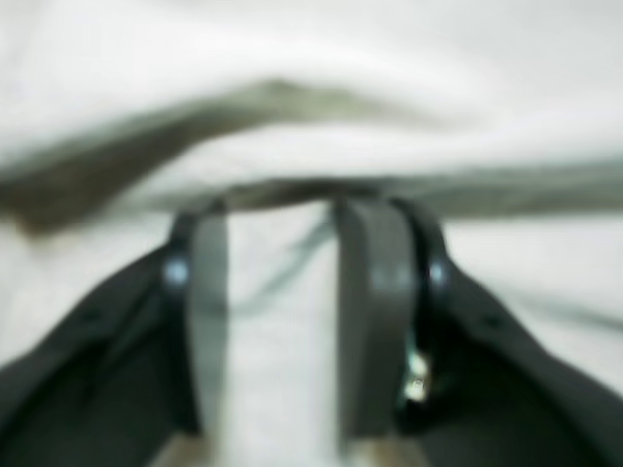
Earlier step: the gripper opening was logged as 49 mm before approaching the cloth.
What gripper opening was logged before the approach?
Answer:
49 mm
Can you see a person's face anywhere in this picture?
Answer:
No, none is visible.
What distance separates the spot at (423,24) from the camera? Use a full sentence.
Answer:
From the viewpoint of this photo, the spot at (423,24) is 11.6 centimeters away.
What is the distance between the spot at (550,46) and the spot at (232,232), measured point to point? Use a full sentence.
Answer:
distance from the spot at (550,46) to the spot at (232,232) is roughly 7.3 centimeters
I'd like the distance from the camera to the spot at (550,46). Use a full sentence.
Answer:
The spot at (550,46) appears at a camera distance of 11.4 centimeters.
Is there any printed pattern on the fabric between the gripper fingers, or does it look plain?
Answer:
It looks plain
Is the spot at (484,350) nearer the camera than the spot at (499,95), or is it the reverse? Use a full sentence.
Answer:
Between the spot at (484,350) and the spot at (499,95), the one closer to the camera is the spot at (484,350).
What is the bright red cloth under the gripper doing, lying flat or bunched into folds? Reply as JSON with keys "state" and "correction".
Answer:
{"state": "bunched into folds", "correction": "the cloth is whitish, not bright red"}
